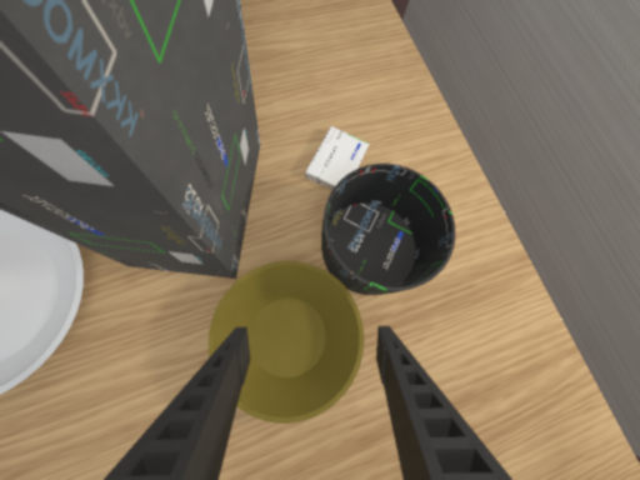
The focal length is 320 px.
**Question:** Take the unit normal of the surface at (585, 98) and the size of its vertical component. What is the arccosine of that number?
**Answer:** 90°

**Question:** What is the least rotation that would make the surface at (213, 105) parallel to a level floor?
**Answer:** 90°

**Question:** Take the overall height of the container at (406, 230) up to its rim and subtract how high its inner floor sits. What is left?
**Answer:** 55 millimetres

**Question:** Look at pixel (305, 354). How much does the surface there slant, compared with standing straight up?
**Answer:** 90°

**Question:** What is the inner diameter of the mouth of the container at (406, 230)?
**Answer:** 84 millimetres

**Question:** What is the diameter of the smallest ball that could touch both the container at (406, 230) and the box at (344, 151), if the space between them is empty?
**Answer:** 10 millimetres

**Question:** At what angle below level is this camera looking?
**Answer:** 72°

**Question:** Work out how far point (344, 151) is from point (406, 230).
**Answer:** 86 millimetres

